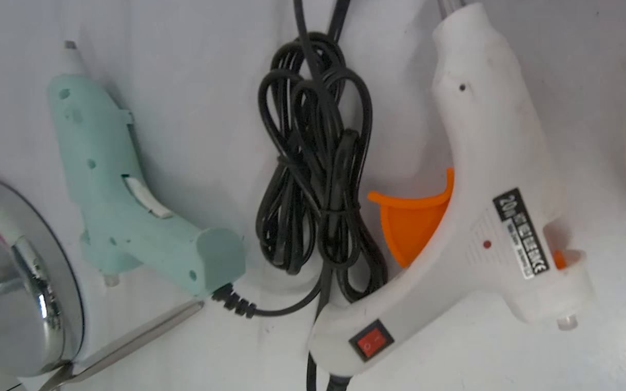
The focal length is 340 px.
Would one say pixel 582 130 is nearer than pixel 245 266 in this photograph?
Yes

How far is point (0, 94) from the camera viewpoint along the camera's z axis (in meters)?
0.270

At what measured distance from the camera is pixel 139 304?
9.95 inches

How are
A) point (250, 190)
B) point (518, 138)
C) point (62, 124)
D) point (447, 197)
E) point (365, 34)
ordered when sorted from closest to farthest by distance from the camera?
1. point (518, 138)
2. point (447, 197)
3. point (365, 34)
4. point (250, 190)
5. point (62, 124)

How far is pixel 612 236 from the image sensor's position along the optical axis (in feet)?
0.343

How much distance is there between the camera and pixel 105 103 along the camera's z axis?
20.8cm

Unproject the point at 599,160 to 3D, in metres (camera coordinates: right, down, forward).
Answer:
(0.099, -0.012, 0.104)

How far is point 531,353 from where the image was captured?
126mm

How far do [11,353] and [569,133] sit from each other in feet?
1.308

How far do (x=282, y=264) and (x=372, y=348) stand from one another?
0.056m

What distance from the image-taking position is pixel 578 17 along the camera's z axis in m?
0.102

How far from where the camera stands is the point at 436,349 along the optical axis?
14.8 cm

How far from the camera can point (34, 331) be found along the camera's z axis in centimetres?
28.9

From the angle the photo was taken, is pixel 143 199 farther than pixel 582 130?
Yes

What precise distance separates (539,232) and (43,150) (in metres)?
0.290

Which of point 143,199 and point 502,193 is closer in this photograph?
point 502,193

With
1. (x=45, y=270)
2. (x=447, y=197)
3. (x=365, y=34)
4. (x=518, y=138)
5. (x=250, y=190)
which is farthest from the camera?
(x=45, y=270)

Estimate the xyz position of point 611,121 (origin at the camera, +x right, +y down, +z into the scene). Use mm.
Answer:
(100, -24, 101)

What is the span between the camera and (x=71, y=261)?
279mm

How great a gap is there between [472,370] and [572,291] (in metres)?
0.068

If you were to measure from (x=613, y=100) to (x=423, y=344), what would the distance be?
11.9 centimetres

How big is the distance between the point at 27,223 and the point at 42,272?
0.032m

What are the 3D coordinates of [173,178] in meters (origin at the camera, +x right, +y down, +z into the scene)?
(-0.073, -0.007, 0.210)
